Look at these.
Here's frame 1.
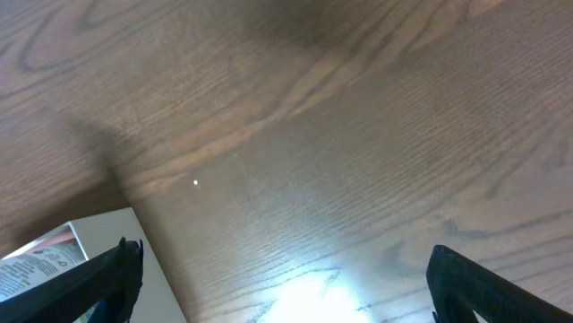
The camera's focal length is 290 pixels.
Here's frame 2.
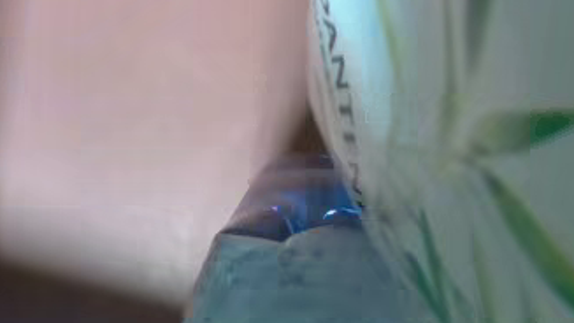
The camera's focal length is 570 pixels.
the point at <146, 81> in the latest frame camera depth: 22 centimetres
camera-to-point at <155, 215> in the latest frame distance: 23 centimetres
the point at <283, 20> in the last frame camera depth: 21 centimetres
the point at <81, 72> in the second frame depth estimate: 22 centimetres
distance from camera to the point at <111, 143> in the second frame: 23 centimetres
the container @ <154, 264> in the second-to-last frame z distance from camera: 35 centimetres
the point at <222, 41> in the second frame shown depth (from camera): 22 centimetres
